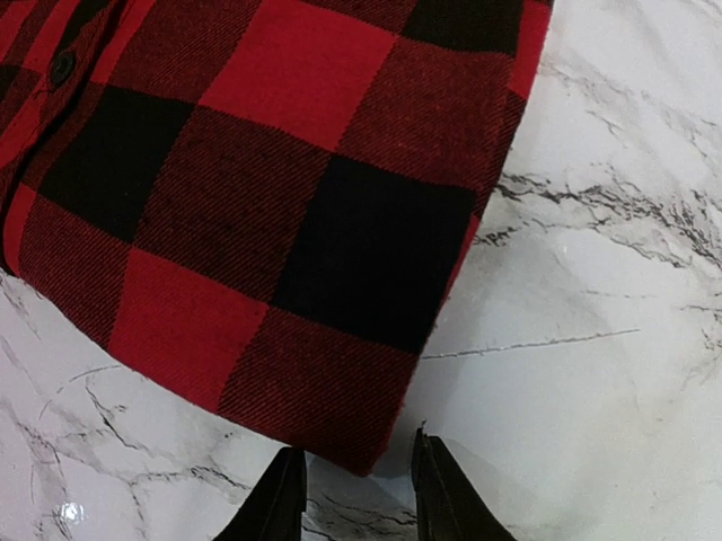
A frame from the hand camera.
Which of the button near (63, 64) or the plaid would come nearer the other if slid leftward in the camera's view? the plaid
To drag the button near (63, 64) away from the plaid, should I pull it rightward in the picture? no
